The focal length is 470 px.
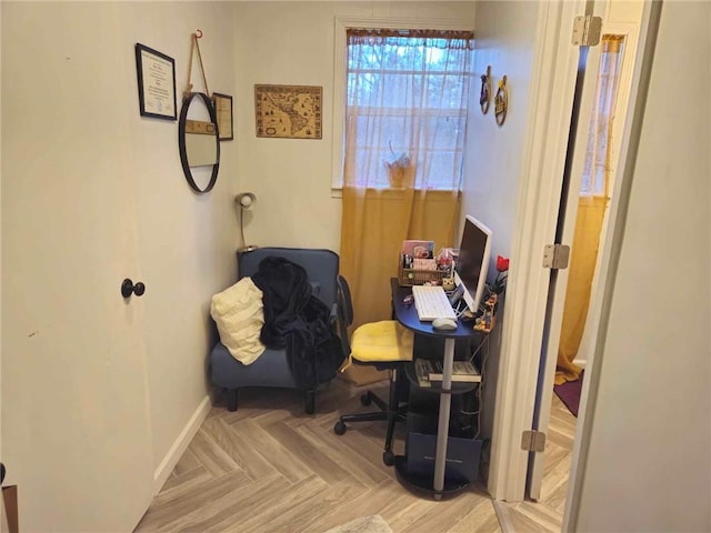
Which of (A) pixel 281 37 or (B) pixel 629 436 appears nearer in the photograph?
(B) pixel 629 436

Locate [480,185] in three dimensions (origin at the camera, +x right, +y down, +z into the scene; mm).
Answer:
(688, -443, 2605)

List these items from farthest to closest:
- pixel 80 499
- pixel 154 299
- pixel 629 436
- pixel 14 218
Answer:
1. pixel 154 299
2. pixel 80 499
3. pixel 14 218
4. pixel 629 436

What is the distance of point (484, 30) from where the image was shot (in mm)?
2648

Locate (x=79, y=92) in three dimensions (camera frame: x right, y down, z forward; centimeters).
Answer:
(-76, -48, 130)

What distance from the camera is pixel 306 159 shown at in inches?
124

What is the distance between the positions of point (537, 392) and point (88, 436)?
168 centimetres

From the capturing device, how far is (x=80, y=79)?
4.26ft

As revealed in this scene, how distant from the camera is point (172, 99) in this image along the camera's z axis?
6.70 ft

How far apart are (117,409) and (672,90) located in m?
1.74

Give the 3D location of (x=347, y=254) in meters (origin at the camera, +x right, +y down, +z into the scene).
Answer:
(-0.06, -0.08, 3.24)

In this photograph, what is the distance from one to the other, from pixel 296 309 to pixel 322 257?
0.46 m

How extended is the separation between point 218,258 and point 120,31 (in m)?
1.47

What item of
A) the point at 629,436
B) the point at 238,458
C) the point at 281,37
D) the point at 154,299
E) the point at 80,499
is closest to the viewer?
the point at 629,436

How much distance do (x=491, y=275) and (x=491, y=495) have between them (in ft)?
3.22

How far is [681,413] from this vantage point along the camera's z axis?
2.52ft

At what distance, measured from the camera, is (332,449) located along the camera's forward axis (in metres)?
2.42

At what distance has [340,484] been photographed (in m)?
2.17

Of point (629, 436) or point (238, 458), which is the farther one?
point (238, 458)

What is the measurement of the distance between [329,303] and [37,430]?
1936 millimetres

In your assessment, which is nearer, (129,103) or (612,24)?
(129,103)

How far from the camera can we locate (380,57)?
296 centimetres

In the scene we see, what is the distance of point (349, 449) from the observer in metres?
2.43
